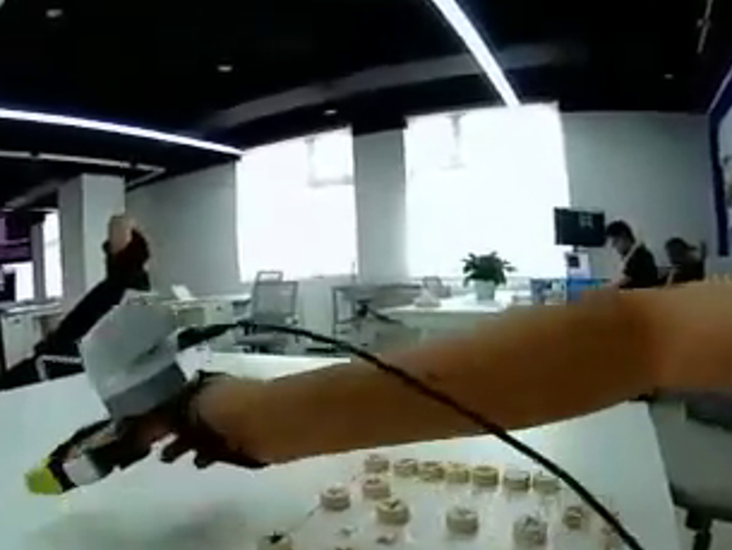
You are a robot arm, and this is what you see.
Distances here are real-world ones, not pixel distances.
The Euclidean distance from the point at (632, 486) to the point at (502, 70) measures 4.05 metres.
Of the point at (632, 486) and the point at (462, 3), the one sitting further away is the point at (462, 3).
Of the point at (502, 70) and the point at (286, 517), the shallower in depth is the point at (286, 517).
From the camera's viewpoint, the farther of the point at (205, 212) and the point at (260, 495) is the point at (205, 212).
